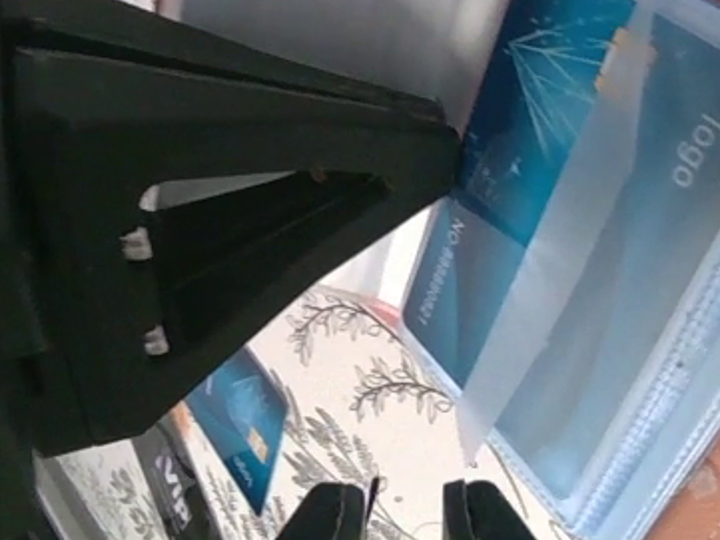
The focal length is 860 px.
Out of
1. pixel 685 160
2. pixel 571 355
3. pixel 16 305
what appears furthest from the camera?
pixel 571 355

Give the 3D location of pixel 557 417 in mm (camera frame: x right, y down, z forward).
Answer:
(36, 26, 155)

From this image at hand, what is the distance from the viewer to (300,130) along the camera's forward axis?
13.7cm

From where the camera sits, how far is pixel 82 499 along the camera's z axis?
46.4 cm

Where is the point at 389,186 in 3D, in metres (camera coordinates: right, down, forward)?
(0.006, -0.016, 0.157)

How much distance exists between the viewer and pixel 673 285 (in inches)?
5.11

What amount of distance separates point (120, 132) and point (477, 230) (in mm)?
73

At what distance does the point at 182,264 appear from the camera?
0.528 feet

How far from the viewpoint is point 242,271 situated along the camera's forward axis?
0.16 metres

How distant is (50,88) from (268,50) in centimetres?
5.0

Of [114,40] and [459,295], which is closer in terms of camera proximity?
[114,40]

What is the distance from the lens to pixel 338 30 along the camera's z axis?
0.513 feet

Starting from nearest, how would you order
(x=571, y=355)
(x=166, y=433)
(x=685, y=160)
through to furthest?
(x=685, y=160) < (x=571, y=355) < (x=166, y=433)

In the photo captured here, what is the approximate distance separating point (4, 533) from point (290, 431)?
148mm

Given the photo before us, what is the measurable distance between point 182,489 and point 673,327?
0.828 feet

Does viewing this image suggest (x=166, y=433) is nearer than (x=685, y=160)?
No

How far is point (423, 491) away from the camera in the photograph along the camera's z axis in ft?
0.70

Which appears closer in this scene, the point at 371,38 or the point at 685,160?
the point at 685,160

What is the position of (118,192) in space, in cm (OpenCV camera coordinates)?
(-3.4, -1.1, 12.2)

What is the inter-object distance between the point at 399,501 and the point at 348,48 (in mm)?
119

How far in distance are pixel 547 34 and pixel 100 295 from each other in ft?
0.27

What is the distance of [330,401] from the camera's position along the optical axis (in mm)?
242

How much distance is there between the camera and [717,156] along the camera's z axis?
11.9 cm
